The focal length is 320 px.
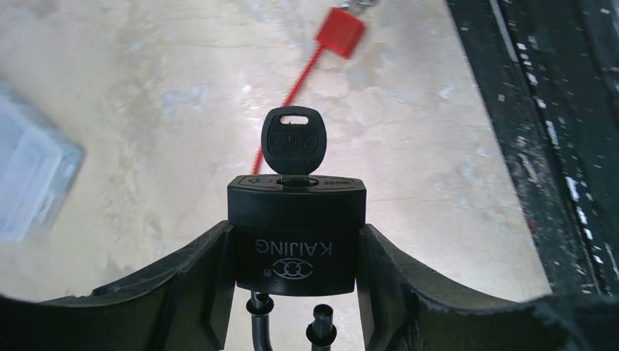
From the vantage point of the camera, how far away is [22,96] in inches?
15.67

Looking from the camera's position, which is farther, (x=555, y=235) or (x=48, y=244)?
(x=48, y=244)

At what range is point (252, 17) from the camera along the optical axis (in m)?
0.305

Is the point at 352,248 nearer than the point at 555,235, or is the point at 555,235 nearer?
the point at 352,248

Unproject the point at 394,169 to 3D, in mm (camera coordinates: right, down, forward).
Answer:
(71, -7, 279)

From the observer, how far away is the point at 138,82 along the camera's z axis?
0.347 m

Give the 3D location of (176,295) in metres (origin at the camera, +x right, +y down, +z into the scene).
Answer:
(-0.033, 0.028, 0.075)

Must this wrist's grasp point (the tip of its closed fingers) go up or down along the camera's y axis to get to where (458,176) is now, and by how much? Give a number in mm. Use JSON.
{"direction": "up", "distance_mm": 25}

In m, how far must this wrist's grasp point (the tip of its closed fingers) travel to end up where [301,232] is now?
0.026

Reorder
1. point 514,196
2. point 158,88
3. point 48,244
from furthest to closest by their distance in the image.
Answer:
point 48,244
point 158,88
point 514,196

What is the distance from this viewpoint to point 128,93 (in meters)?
0.352

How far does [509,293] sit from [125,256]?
15.81 inches

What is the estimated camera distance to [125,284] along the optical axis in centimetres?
7.6

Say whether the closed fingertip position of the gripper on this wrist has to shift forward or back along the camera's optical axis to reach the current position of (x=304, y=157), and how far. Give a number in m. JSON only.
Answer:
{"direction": "back", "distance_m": 0.020}

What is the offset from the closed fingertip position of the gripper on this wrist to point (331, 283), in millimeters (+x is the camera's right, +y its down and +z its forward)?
(14, 19, -20)

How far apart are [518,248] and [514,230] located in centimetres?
1.5

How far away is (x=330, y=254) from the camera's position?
12.5cm

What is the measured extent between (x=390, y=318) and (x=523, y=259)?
23.3cm

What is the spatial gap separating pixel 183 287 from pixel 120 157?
345 mm

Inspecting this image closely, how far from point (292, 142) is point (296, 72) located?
0.620 ft

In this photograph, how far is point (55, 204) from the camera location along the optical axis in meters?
0.379

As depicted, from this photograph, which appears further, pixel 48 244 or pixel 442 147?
pixel 48 244

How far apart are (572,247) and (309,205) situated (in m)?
0.253

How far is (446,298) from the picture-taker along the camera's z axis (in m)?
0.064

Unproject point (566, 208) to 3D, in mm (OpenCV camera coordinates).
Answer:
(202, 25, 249)

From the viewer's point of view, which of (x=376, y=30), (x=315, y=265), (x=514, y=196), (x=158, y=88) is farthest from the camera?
(x=158, y=88)

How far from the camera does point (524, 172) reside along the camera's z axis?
266 millimetres
